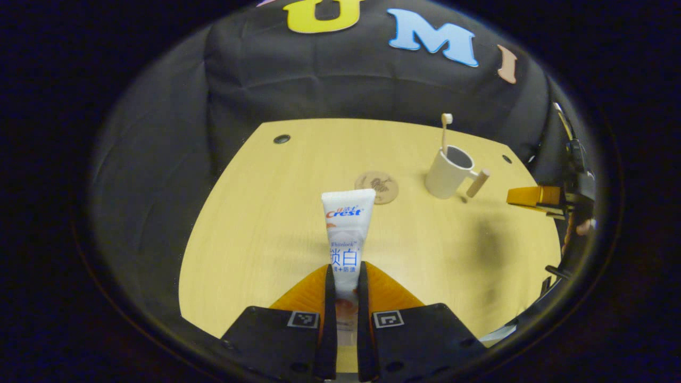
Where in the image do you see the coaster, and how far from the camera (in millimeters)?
[379, 186], 358 millimeters

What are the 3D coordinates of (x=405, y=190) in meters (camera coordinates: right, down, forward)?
(0.140, -0.012, 0.355)

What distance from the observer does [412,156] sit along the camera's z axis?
42.3 centimetres

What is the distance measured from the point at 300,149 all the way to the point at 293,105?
365 mm

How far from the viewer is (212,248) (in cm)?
25.5

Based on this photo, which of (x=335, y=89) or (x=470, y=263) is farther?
(x=335, y=89)

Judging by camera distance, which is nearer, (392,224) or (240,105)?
(392,224)

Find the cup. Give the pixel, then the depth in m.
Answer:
(447, 176), 0.284 m

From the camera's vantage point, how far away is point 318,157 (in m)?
0.416

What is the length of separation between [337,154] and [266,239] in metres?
0.283

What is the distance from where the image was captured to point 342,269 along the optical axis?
0.397 feet

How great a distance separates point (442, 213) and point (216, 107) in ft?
3.495

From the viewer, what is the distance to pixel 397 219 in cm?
31.0

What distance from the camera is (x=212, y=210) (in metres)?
0.310

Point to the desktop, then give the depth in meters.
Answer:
(266,223), 0.303 meters

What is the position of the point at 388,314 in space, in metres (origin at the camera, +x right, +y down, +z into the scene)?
(0.024, 0.070, 0.065)

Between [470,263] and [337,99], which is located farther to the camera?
[337,99]

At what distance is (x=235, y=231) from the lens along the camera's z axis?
285mm

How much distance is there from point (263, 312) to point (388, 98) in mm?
760

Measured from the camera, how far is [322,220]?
0.310 metres

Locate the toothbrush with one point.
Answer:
(445, 133)
